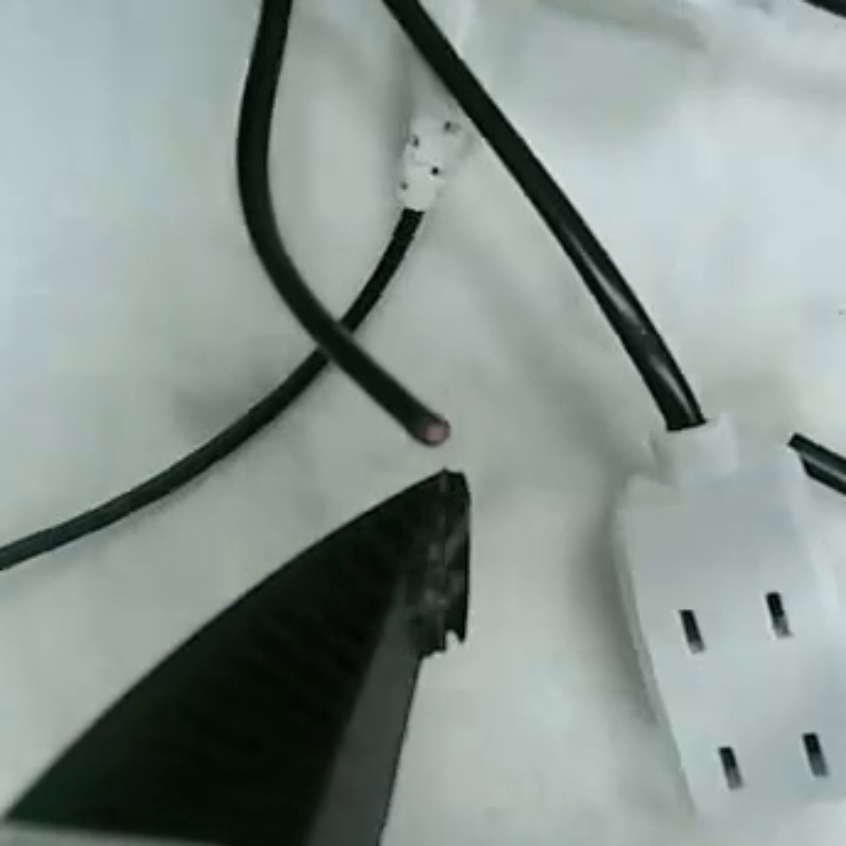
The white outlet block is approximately 3.1 centimetres in width.
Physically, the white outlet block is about 5.8 centimetres in length.
